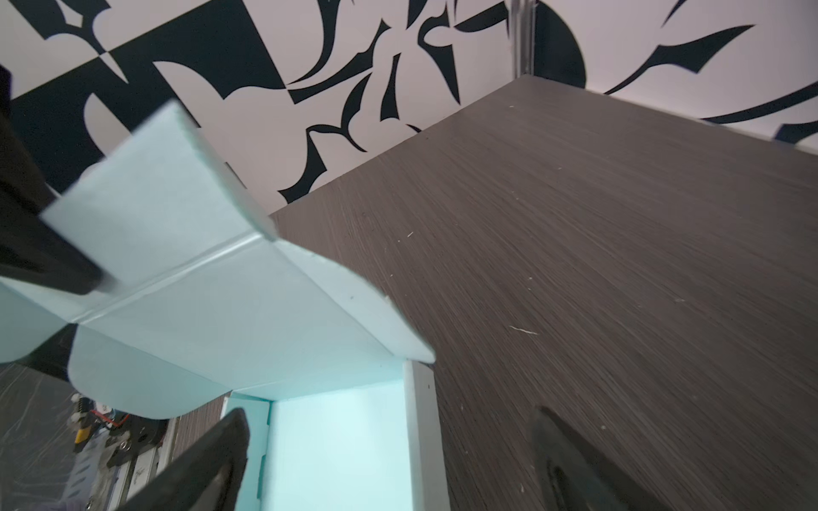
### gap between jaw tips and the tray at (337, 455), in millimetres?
Around 158 millimetres.

